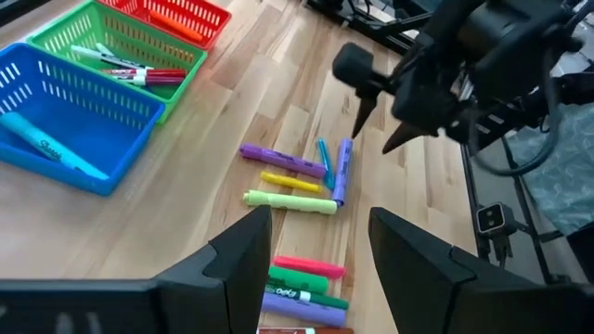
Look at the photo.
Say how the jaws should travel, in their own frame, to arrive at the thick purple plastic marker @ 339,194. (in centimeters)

Right 4.3 cm; down 11.6 cm; forward 27.7 cm

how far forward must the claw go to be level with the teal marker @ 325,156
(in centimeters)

~33.3 cm

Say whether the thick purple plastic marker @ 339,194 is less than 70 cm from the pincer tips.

Yes

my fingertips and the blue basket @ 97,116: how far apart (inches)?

~13.8 in

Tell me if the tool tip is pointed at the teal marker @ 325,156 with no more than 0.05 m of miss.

No

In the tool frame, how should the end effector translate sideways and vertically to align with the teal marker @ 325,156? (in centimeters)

Right 2.8 cm; down 8.0 cm

